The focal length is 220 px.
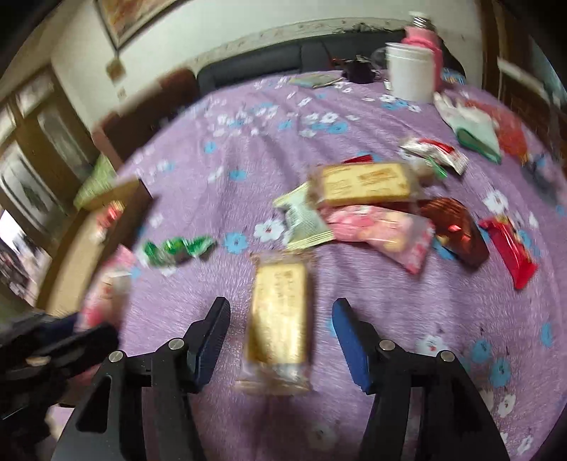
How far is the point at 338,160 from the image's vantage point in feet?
0.673

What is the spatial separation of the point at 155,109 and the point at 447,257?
1668 mm

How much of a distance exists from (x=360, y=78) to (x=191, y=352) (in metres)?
0.524

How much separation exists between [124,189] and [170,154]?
0.395 feet

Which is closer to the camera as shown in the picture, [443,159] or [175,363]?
[175,363]

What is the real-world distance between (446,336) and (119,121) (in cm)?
155.8

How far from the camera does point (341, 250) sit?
0.491 ft

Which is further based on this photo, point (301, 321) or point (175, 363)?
point (301, 321)

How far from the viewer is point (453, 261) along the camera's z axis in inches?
4.65

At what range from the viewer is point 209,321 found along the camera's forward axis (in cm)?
9.3

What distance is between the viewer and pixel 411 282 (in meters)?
0.122

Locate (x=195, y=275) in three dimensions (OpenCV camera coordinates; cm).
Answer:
(-7.0, 2.6, 17.0)

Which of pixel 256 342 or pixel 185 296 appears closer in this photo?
pixel 256 342

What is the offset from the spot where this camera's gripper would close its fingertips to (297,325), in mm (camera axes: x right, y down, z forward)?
(9, 10, -11)

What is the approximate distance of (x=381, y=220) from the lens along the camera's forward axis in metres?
0.130

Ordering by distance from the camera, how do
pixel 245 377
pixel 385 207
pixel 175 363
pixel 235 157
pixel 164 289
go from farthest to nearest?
pixel 235 157, pixel 164 289, pixel 385 207, pixel 245 377, pixel 175 363

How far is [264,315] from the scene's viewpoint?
4.97 inches

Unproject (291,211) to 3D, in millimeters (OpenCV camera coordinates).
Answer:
(8, -25, 164)

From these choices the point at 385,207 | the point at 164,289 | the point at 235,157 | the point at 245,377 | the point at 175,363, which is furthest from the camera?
the point at 235,157

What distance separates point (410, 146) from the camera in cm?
18.4

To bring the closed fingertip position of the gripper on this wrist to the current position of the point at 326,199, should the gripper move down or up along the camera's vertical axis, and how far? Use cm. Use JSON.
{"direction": "up", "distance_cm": 6.9}

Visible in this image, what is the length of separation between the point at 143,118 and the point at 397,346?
5.262ft

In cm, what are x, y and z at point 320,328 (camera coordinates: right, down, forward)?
(2.4, 5.1, 12.3)

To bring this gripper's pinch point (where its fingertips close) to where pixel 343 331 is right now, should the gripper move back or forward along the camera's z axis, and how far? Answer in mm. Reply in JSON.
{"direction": "back", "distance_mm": 34}

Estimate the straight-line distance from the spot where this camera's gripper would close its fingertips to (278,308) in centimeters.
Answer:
0.4

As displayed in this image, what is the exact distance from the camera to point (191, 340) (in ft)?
0.259

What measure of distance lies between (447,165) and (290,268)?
18.4 cm
